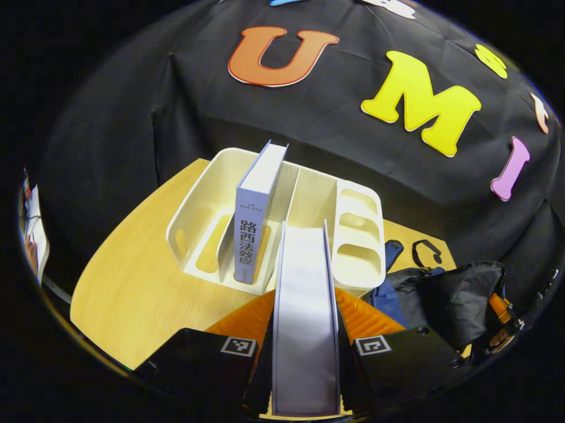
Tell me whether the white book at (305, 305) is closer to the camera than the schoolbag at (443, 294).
yes
